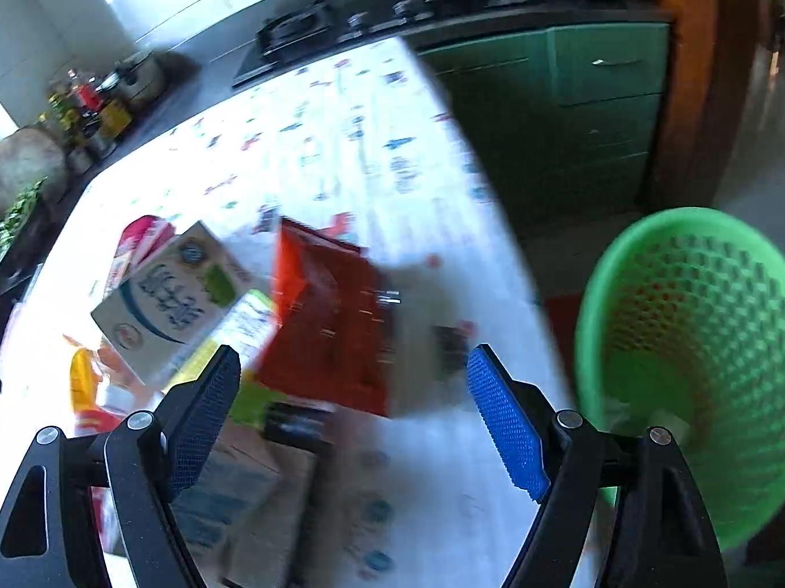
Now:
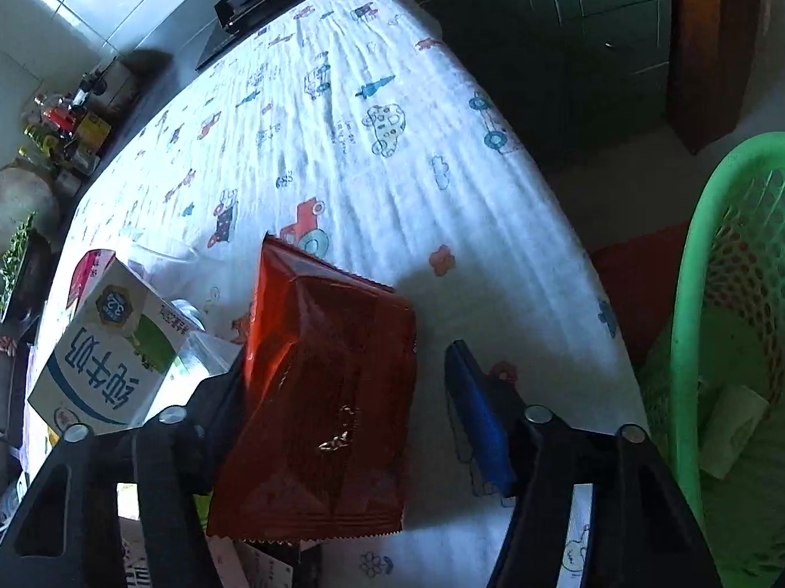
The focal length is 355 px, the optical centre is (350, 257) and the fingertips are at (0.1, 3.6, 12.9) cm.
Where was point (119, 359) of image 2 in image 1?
[189, 293]
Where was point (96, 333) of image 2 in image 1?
[173, 270]
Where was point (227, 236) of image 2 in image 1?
[271, 229]
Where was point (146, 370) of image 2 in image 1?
[211, 304]
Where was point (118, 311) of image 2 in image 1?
[195, 257]
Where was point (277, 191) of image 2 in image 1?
[316, 203]
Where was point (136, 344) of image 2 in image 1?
[205, 283]
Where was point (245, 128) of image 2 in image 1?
[287, 151]
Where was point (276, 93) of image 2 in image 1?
[316, 129]
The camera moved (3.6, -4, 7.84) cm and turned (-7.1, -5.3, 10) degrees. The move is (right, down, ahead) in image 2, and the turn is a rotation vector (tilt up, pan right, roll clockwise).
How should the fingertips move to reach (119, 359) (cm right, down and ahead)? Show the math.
In image 1: (189, 293)
Lens distortion: too large to triangulate
Estimated depth ≈ 14.8 cm
Right of the camera ≈ -11.8 cm
Down from the camera ≈ 5.2 cm
From the fingertips = (right, down, depth) − fingertips = (-11.8, 5.2, 14.8) − (0.1, 3.6, 12.9) = (-11.9, 1.6, 1.9) cm
If I closed now, would that point be between the fingertips? no
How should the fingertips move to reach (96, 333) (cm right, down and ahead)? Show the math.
In image 1: (173, 270)
Lens distortion: too large to triangulate
Estimated depth ≈ 14.8 cm
Right of the camera ≈ -13.3 cm
Down from the camera ≈ 4.0 cm
From the fingertips = (right, down, depth) − fingertips = (-13.3, 4.0, 14.8) − (0.1, 3.6, 12.9) = (-13.4, 0.4, 1.9) cm
If I closed now, would that point be between the fingertips? no
